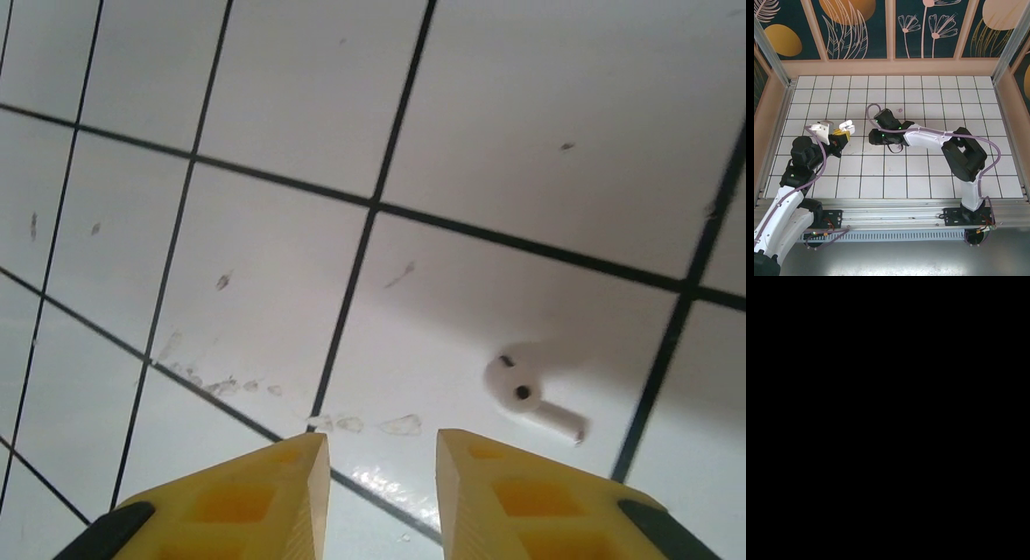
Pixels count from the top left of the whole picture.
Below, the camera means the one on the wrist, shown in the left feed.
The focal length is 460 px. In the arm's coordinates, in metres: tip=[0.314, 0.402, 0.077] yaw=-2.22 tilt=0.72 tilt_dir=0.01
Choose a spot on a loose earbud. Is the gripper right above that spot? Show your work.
Loose earbud: pixel (524, 391)
Spot straight below the gripper: (475, 404)
Offset right in the image ≈ 0.015 m
Offset up in the image ≈ 0.005 m
Image right, in the arm's axes = (cos(yaw), sin(yaw)) = (cos(-2.22), sin(-2.22)) = (-0.605, -0.797)
Image up, in the arm's axes = (-sin(yaw), cos(yaw)) = (0.797, -0.605)
Move = offset right · image right + offset up · image up = 0.015 · (-0.605, -0.797) + 0.005 · (0.797, -0.605) = (-0.005, -0.015) m
Goal = tip + move = (0.314, 0.402) + (-0.005, -0.015) = (0.309, 0.387) m
Length of the move = √((-0.005)² + (-0.015)²) = 0.016 m
Lined up (within 0.02 m)? 0.016 < 0.02, so yes
